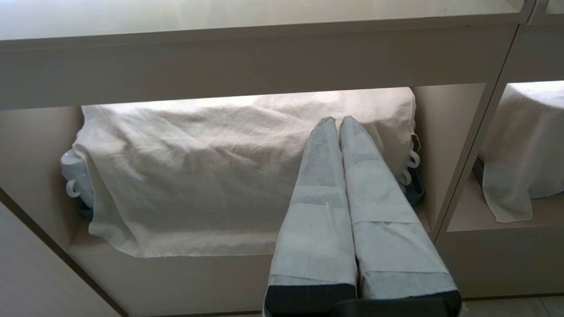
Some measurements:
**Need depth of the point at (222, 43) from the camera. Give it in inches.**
17.3 inches or so.

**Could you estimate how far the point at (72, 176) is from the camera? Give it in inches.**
I'd say 30.5 inches.

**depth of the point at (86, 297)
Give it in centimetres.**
Roughly 93.5 centimetres.

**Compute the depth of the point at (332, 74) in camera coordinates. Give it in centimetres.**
The depth is 47.0 centimetres.

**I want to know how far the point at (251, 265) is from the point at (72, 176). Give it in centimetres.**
About 43.2 centimetres, straight-line.

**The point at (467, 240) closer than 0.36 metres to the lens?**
No.

